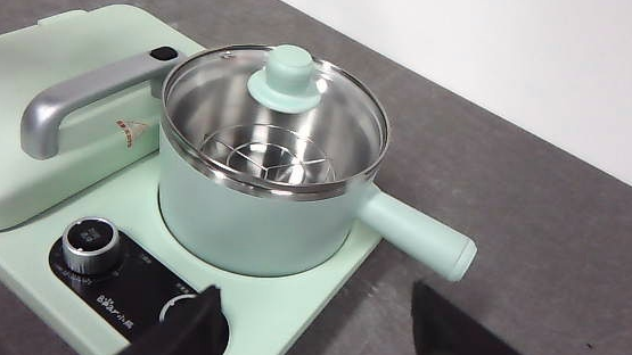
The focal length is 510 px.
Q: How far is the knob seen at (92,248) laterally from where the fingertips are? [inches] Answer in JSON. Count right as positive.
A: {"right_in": -5.5}
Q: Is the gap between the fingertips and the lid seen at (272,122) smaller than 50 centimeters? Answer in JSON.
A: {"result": true}
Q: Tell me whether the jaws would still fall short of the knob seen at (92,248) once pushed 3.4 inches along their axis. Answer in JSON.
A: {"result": true}
